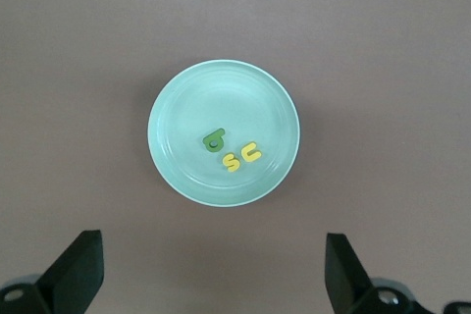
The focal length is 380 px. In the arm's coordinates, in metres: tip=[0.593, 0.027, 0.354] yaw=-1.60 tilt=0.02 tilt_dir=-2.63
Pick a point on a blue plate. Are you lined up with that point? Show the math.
Blue plate: pixel (224, 122)
Going straight down, the gripper lands at: (228, 112)
Gap right in the image ≈ -0.007 m
Gap up in the image ≈ -0.012 m
Image right, in the arm's axes = (cos(yaw), sin(yaw)) = (cos(-1.60), sin(-1.60)) = (-0.029, -1.000)
Image up, in the arm's axes = (-sin(yaw), cos(yaw)) = (1.000, -0.029)
Move = gap right × image right + gap up × image up = -0.007 × (-0.029, -1.000) + (-0.012) × (1.000, -0.029) = (-0.012, 0.007) m
New position = tip + move = (0.593, 0.027) + (-0.012, 0.007) = (0.581, 0.034) m
Length of the move = √((-0.012)² + 0.007²) = 0.014 m
Lined up (within 0.02 m)? 0.014 < 0.02, so yes
